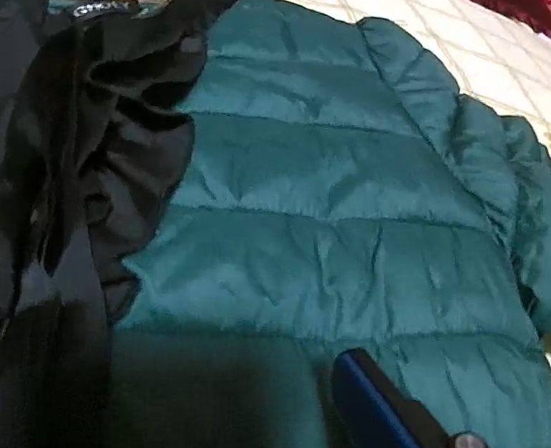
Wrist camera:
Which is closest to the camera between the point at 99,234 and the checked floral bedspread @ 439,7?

point at 99,234

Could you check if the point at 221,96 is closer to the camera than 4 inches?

no

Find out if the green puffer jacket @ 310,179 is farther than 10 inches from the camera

no

